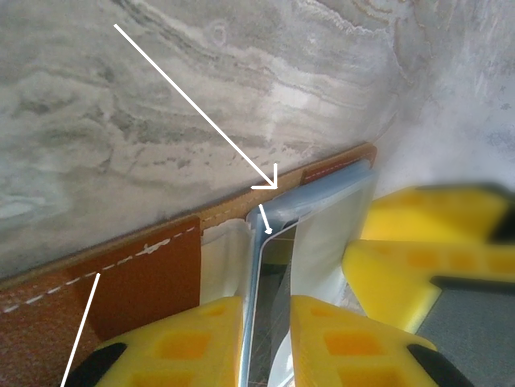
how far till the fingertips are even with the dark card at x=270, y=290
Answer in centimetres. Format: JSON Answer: {"value_cm": 0.8}
